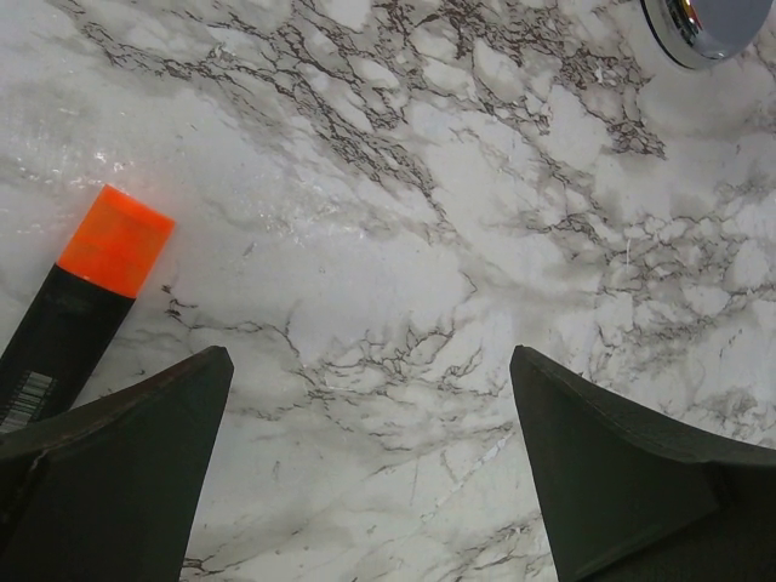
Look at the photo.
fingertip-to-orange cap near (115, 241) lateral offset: 89 mm to the left
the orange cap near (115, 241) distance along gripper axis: 39 mm
